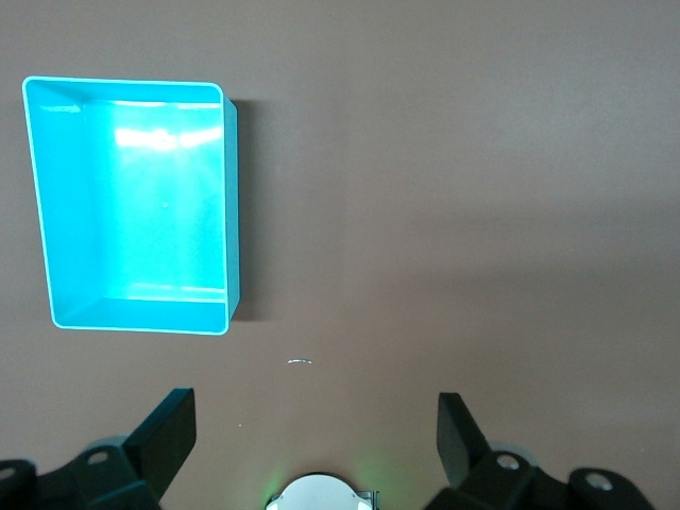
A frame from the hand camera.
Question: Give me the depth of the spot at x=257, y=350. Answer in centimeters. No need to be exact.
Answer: 67 centimeters

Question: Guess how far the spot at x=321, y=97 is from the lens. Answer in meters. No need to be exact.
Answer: 0.58 meters

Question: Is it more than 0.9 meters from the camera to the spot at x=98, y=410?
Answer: nope

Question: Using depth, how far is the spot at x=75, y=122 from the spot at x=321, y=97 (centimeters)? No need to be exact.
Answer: 35 centimeters

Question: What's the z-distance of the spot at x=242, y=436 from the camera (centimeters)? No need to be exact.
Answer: 71 centimeters

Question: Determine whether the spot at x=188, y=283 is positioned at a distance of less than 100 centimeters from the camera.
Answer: yep

